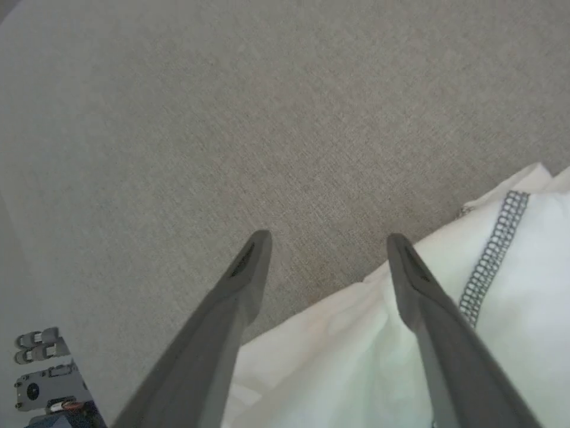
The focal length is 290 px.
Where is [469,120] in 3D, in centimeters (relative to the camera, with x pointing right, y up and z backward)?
(10.0, 5.1, -14.8)

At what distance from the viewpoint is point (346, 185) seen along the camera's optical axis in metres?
0.16

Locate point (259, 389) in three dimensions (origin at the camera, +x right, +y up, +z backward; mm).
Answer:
(-13, -87, -147)

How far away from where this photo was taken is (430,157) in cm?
14.8

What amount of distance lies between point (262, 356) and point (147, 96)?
0.18 metres

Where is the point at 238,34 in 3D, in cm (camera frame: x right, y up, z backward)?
(-3.1, 12.2, -20.2)

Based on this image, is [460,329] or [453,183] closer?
[460,329]

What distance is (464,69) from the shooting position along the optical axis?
15.6 centimetres

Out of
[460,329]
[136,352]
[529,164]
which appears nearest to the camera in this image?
[460,329]

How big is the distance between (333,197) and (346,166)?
1.8 centimetres

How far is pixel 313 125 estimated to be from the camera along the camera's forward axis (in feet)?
0.56

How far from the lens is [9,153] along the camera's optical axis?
0.24 m

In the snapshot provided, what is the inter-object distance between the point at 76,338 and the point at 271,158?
15.7 centimetres

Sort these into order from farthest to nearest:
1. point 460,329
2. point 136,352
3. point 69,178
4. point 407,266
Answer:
1. point 69,178
2. point 136,352
3. point 407,266
4. point 460,329

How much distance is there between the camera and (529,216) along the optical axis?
11.8 centimetres

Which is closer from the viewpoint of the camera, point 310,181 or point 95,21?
point 310,181

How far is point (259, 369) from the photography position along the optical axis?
149 mm

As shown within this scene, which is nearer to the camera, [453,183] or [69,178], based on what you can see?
[453,183]

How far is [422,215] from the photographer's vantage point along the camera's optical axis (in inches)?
5.58

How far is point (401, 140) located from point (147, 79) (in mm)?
180

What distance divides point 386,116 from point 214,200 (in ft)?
0.36

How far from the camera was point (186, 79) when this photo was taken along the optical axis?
8.04 inches

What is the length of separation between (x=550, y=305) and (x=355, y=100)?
0.14 metres
